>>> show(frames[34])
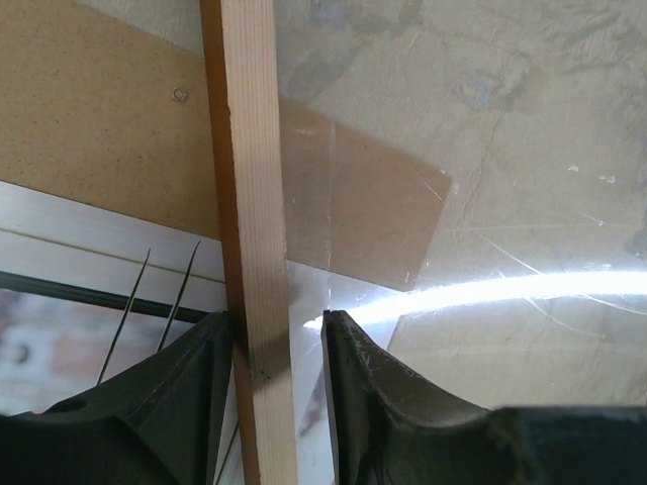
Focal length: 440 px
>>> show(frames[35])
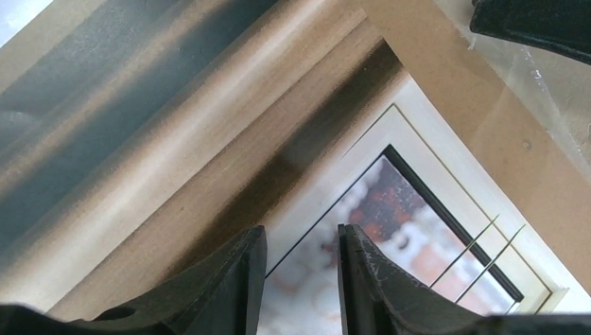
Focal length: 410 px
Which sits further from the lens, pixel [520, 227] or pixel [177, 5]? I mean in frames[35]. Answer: Pixel [520, 227]
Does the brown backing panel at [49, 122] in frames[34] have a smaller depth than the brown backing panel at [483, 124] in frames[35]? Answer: Yes
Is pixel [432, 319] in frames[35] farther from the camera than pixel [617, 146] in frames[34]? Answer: No
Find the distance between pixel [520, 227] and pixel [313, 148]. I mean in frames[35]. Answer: Roughly 104 mm
